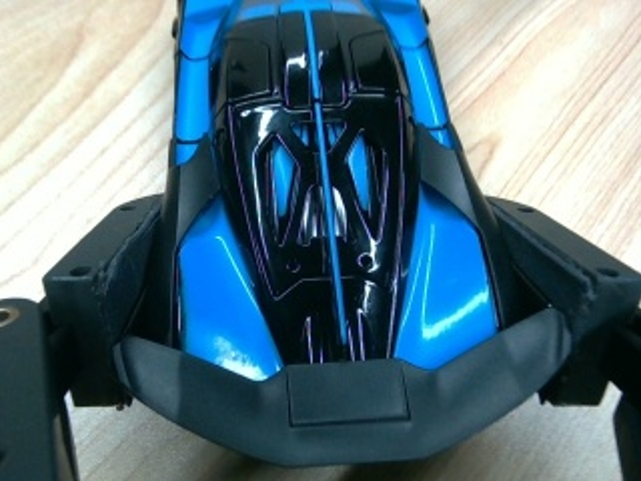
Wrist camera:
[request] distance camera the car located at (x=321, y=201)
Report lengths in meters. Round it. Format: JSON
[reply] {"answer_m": 0.08}
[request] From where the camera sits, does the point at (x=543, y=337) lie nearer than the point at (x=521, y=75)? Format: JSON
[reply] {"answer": true}
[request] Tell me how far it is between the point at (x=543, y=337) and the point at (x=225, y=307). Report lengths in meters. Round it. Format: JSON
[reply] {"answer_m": 0.05}
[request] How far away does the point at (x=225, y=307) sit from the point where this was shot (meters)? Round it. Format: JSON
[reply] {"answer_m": 0.07}
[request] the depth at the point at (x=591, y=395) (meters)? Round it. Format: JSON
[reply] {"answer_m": 0.08}
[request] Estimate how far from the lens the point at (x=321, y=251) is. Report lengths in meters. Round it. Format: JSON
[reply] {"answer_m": 0.08}
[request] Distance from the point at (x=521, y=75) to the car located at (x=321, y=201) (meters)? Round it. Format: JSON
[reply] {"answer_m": 0.10}
